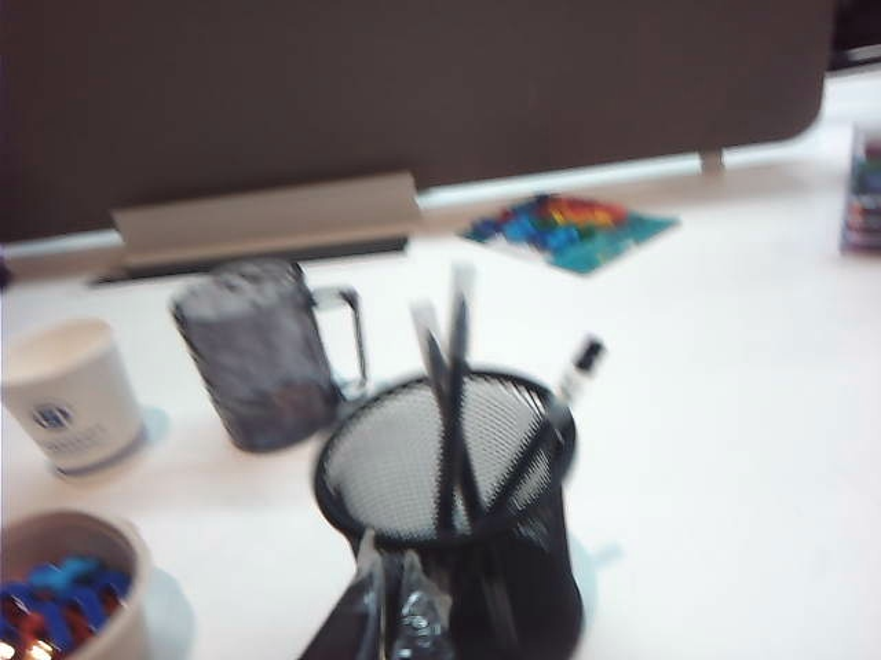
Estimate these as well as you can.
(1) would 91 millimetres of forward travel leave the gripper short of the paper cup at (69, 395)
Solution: yes
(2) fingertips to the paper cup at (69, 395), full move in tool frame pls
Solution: left: 8.1 inches, down: 5.2 inches, forward: 8.4 inches
